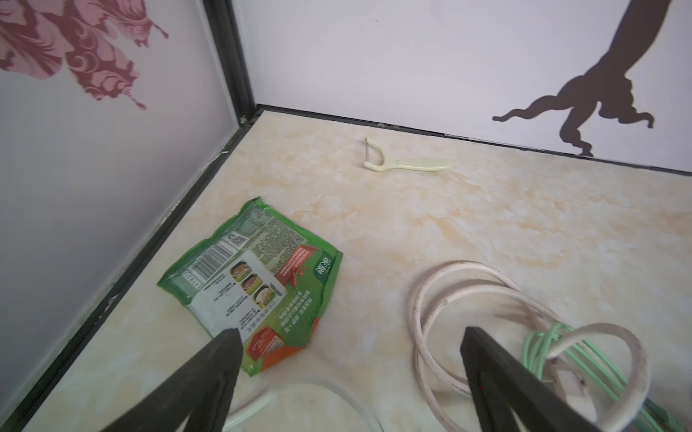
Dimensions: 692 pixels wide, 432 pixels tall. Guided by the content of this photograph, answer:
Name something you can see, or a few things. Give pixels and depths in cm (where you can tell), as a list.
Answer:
- white cord (422,299)
- green food packet (254,276): 23.6 cm
- peeler (408,165): 35.9 cm

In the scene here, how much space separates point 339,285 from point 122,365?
181 millimetres

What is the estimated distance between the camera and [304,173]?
13.48 inches

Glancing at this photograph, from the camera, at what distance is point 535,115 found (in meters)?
0.417

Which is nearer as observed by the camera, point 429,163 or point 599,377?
point 599,377

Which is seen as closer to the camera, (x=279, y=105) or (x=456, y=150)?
(x=456, y=150)

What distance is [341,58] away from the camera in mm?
400

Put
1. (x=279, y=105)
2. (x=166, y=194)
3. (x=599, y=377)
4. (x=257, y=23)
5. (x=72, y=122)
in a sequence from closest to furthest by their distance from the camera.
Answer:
(x=599, y=377) → (x=72, y=122) → (x=166, y=194) → (x=257, y=23) → (x=279, y=105)

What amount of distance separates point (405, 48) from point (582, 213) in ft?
1.106

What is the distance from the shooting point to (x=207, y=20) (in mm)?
358

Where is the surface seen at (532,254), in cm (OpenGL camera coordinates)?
(21.2, -5.4, -28.0)

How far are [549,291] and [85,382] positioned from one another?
0.417 meters

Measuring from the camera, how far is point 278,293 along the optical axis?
227 mm

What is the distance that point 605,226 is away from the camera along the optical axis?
1.036 ft

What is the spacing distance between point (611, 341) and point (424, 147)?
0.299 m

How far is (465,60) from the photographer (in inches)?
14.91

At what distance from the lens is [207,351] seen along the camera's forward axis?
77 millimetres

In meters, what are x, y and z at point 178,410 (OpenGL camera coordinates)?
(-0.045, -0.050, -0.063)
